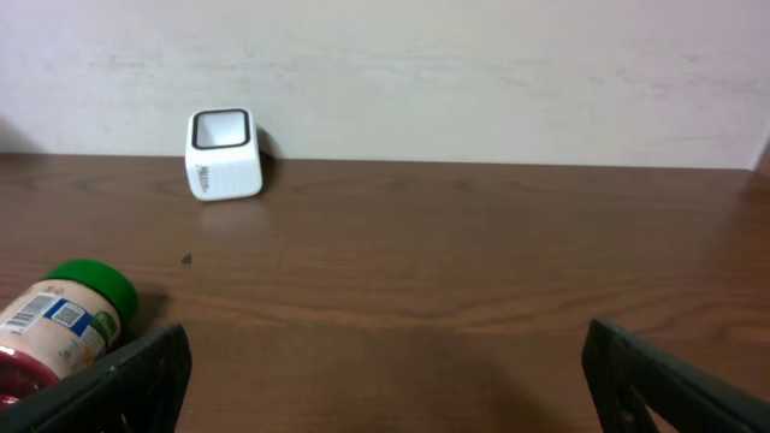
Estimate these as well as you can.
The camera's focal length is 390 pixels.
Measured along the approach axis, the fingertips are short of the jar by 11.7 cm.
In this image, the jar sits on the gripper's left.
